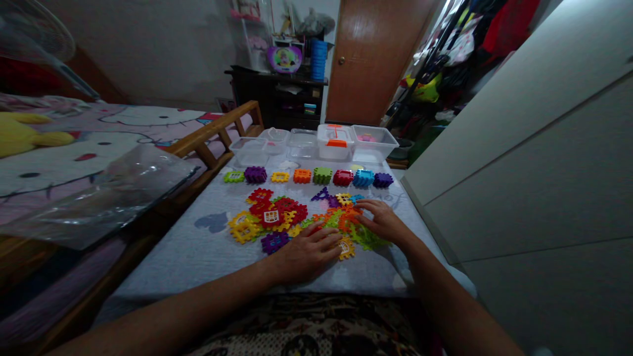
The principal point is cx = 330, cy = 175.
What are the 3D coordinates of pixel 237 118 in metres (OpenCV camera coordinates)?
(-0.436, -0.355, 0.724)

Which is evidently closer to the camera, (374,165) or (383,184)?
(383,184)

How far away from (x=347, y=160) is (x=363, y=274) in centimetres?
47.5

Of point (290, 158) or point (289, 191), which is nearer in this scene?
point (289, 191)

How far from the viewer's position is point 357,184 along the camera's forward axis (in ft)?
1.65

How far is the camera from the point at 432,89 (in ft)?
4.43

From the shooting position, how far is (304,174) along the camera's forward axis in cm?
48.2

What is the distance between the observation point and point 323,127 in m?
0.63

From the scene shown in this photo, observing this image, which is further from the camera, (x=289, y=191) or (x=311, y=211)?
(x=289, y=191)

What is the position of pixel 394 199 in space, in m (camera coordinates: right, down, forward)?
(0.204, 0.100, 0.483)

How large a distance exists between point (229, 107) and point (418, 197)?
2.78 m

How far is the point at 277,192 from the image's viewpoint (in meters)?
0.45

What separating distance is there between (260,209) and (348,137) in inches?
17.50

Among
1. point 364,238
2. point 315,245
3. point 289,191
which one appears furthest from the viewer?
point 289,191

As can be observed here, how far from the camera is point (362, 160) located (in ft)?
2.10

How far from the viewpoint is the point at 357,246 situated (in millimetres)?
347

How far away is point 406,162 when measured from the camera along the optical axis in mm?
1506

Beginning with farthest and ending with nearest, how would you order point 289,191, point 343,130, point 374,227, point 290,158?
point 343,130, point 290,158, point 289,191, point 374,227

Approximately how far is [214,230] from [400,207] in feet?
1.58

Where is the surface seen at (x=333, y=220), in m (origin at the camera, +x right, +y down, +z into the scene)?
(0.010, 0.147, 0.377)

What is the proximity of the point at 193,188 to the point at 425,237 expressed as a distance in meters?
1.24

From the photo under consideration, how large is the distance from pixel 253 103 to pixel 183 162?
26.50 inches

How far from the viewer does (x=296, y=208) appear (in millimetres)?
395
